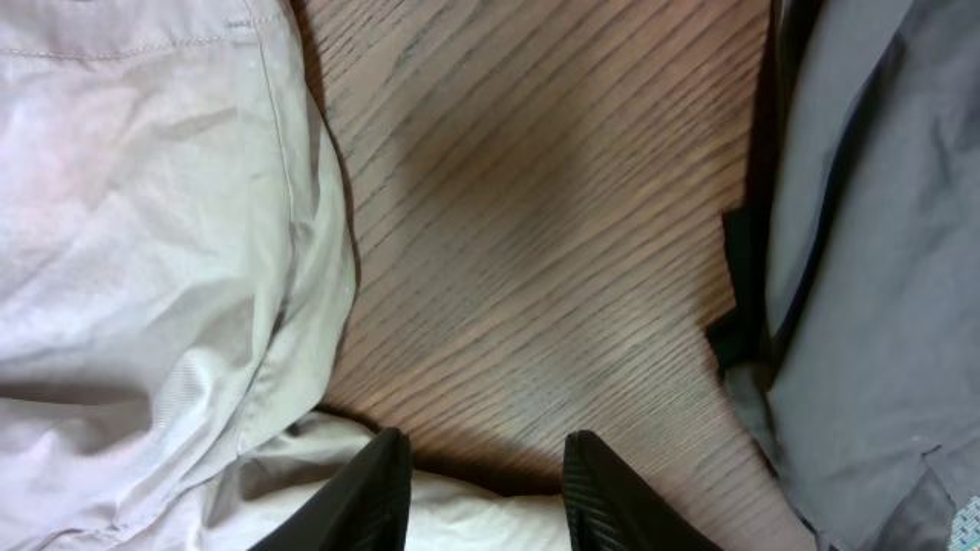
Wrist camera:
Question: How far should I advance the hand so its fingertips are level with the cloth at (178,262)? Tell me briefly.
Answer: Still 144 mm.

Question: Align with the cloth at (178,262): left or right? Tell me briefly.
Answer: Going by the photo, left.

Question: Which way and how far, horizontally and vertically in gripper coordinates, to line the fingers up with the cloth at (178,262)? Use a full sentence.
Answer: Move the gripper 148 mm to the left and 22 mm down.

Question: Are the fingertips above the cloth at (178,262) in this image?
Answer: No.

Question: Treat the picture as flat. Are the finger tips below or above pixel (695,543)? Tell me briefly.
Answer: The finger tips appear above pixel (695,543) in the picture.

